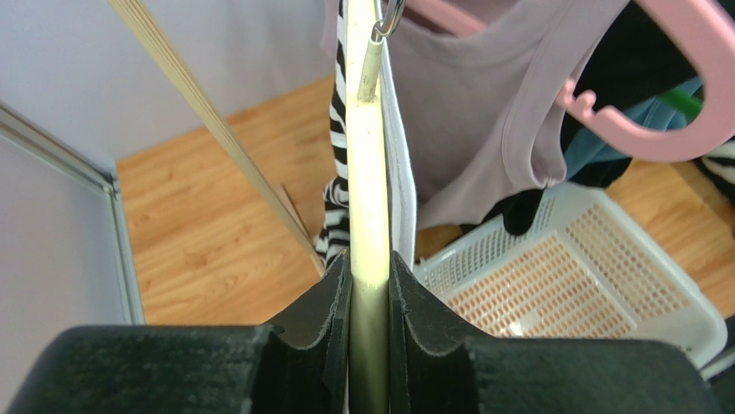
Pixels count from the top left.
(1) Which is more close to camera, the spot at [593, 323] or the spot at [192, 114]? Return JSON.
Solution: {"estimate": "spot at [593, 323]"}
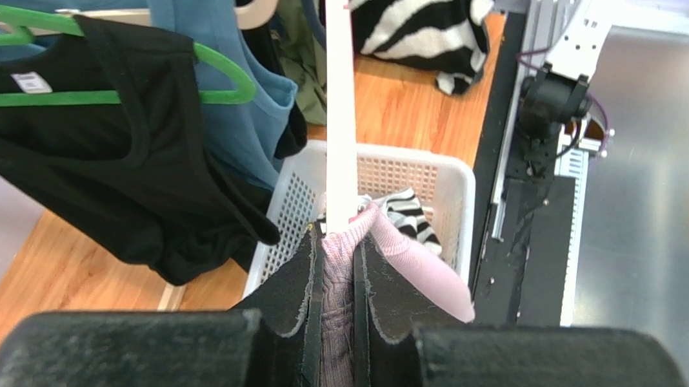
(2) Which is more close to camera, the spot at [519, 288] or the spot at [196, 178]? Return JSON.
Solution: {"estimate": "spot at [196, 178]"}
